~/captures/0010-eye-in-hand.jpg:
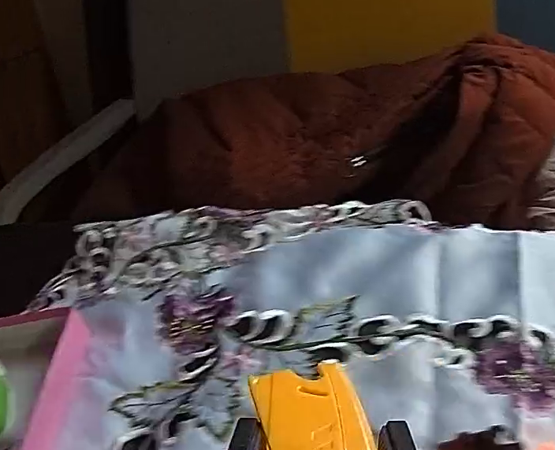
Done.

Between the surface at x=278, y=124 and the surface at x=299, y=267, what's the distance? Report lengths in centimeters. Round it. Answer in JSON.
{"value_cm": 40}

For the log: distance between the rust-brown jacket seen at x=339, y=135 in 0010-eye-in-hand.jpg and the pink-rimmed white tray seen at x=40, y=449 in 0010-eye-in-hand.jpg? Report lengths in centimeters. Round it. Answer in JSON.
{"value_cm": 53}

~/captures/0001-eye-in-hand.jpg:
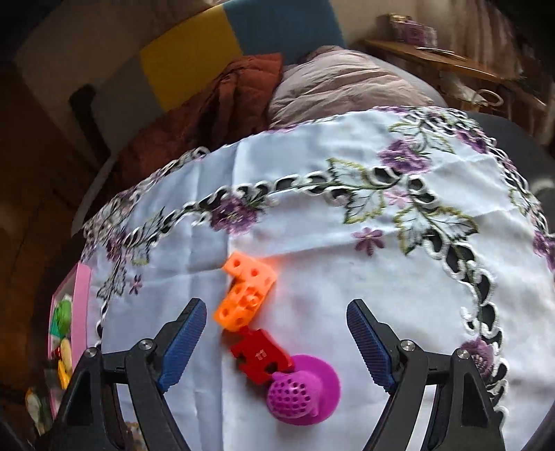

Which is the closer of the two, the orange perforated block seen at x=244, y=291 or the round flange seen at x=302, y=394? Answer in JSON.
{"value": "round flange"}

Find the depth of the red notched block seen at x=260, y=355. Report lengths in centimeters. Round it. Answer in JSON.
{"value_cm": 14}

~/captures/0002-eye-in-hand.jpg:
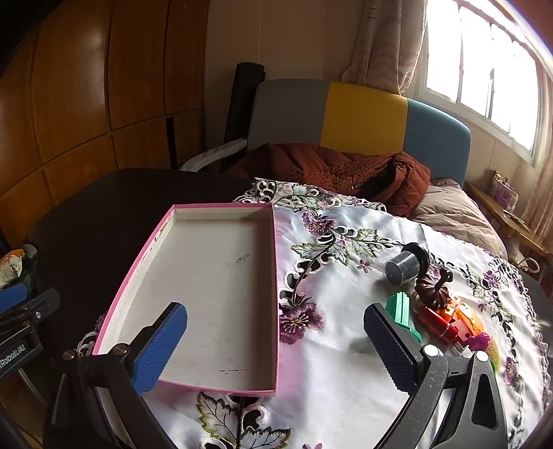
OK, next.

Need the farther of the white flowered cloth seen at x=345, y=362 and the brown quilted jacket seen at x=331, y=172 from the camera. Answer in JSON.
{"value": "brown quilted jacket"}

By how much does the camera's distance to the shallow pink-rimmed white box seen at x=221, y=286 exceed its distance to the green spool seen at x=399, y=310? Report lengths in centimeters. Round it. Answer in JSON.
{"value_cm": 5}

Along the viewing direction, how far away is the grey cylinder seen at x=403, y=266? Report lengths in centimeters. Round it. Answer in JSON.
{"value_cm": 26}

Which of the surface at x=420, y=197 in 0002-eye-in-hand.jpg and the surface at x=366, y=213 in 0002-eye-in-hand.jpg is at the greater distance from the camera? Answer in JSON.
{"value": "surface at x=420, y=197 in 0002-eye-in-hand.jpg"}

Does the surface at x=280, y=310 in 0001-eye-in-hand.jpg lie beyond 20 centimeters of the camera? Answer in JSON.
{"value": false}

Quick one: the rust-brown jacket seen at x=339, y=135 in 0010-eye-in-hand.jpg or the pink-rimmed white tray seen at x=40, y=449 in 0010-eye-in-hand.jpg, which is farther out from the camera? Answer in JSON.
{"value": "rust-brown jacket"}

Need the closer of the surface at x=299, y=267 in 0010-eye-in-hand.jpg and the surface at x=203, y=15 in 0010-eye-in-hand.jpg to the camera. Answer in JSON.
{"value": "surface at x=299, y=267 in 0010-eye-in-hand.jpg"}

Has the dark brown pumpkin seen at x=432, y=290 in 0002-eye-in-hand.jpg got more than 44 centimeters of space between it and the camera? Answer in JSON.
{"value": false}

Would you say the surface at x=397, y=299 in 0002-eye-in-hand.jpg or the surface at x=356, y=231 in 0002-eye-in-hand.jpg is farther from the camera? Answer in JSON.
{"value": "surface at x=356, y=231 in 0002-eye-in-hand.jpg"}

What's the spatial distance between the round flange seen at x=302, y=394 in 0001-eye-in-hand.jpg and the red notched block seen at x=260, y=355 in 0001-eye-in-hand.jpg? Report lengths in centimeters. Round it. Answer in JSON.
{"value_cm": 5}

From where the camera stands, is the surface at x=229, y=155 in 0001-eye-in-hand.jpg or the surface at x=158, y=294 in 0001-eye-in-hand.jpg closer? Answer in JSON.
{"value": "surface at x=158, y=294 in 0001-eye-in-hand.jpg"}

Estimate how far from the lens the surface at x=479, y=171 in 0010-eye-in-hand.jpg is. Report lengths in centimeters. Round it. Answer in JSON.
{"value_cm": 55}

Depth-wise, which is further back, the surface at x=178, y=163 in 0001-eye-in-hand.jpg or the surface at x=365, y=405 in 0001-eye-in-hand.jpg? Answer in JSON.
{"value": "surface at x=178, y=163 in 0001-eye-in-hand.jpg"}

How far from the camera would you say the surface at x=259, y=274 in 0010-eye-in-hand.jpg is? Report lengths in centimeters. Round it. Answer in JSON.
{"value_cm": 38}

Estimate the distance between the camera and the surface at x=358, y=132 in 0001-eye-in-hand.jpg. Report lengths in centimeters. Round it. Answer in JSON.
{"value_cm": 25}

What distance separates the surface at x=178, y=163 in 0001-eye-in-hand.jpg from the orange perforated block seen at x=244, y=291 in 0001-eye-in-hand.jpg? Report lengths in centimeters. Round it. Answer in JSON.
{"value_cm": 31}

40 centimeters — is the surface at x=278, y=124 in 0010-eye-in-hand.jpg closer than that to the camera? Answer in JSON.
{"value": false}

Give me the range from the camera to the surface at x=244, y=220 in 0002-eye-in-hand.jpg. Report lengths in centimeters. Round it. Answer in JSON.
{"value_cm": 38}

